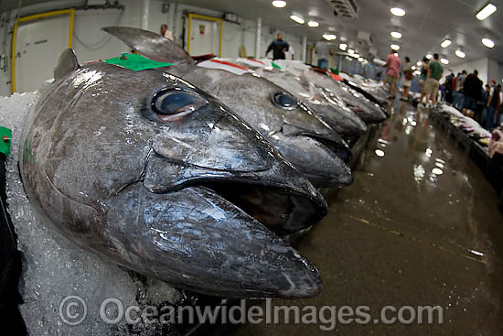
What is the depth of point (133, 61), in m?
1.25
